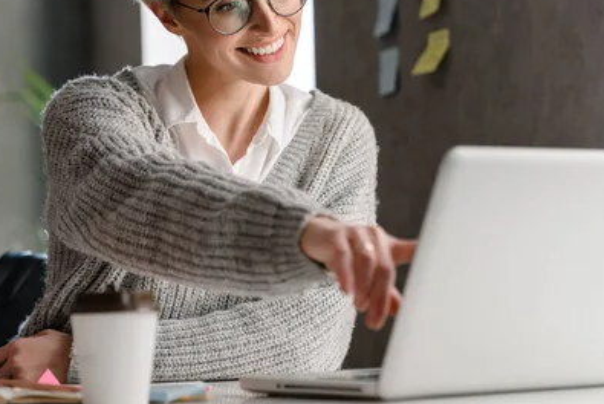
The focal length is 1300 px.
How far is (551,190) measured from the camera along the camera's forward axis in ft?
3.14

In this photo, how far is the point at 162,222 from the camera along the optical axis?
47.8 inches

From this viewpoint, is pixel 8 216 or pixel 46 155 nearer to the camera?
pixel 46 155

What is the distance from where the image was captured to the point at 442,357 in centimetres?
99

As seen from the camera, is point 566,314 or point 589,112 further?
point 589,112

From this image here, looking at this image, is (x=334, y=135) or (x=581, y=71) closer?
(x=334, y=135)

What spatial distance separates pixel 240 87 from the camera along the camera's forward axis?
178 cm

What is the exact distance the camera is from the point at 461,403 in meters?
0.94

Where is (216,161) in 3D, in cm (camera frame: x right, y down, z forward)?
(-11, -5, 170)

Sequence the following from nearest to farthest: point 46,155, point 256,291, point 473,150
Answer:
1. point 473,150
2. point 256,291
3. point 46,155

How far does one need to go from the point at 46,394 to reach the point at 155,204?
235mm

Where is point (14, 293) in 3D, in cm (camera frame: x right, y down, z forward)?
(-47, 15, 213)

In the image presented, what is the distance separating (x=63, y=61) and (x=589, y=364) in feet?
10.8

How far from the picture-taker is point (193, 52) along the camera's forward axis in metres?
1.78

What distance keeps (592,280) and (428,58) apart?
1.84 m

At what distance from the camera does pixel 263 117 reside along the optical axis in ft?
5.89

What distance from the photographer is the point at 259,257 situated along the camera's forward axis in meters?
1.09

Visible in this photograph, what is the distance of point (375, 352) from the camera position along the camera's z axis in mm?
3080

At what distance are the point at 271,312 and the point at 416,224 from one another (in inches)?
52.0

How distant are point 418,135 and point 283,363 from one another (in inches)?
54.2

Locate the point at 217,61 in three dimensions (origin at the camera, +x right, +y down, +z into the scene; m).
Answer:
(-0.11, -0.18, 1.70)

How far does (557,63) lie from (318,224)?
1.49 metres

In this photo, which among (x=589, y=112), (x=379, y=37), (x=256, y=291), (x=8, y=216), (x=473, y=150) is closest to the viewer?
(x=473, y=150)
